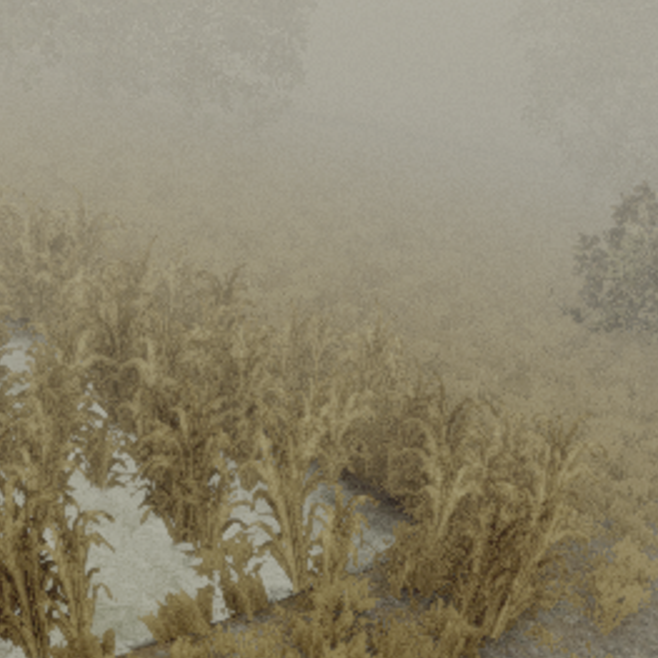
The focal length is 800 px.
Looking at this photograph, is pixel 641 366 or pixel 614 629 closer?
pixel 614 629

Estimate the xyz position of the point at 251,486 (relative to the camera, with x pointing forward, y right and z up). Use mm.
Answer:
(9468, -939, -1939)

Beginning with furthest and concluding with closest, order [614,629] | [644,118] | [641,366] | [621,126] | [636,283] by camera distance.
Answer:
[644,118] > [621,126] > [636,283] > [641,366] > [614,629]

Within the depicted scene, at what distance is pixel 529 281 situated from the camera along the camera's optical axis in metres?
22.8

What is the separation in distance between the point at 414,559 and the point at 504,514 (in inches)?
48.6

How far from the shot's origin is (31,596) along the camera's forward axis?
6.30 metres

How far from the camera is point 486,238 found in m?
28.8

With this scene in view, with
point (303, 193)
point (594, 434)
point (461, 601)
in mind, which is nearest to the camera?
point (461, 601)

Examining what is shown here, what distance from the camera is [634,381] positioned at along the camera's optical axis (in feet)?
53.8

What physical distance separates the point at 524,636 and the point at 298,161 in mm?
30483

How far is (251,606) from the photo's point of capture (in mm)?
7335

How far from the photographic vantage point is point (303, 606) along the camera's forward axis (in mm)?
7386

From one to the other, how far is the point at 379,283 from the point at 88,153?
10.6 m

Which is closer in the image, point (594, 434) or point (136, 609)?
point (136, 609)

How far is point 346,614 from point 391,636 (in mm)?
434

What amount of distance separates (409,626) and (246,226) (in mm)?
14770

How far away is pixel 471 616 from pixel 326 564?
1.65 metres

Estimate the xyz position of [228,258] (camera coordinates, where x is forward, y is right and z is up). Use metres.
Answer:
(16.82, -2.05, 1.29)

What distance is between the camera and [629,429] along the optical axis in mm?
13165

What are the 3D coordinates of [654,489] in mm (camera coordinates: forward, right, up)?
(11354, 4685, -2354)

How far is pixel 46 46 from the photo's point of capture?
30.1 meters

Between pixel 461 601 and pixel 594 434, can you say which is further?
pixel 594 434
